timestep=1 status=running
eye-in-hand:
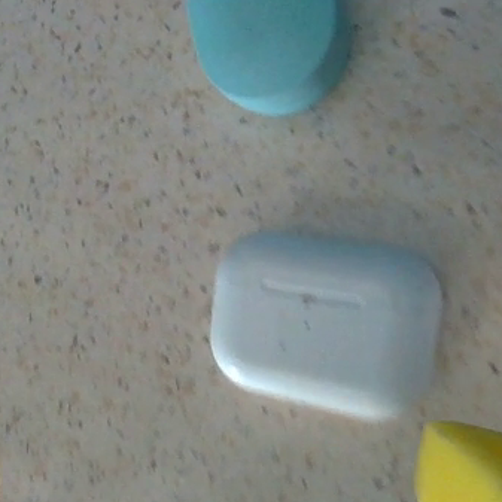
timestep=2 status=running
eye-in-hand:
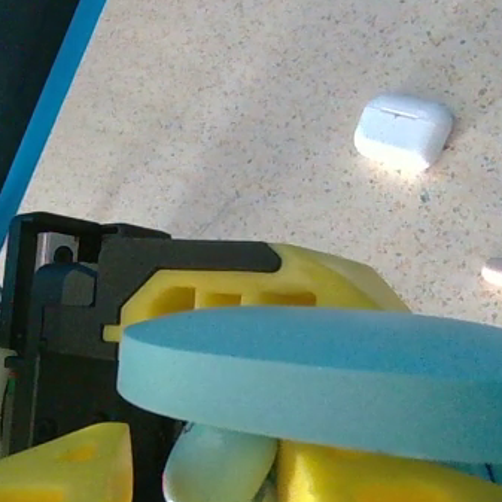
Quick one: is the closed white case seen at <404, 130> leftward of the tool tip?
no

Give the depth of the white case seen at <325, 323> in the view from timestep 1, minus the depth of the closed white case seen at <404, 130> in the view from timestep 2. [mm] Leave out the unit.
-219

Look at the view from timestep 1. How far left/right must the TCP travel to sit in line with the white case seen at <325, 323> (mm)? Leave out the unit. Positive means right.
31

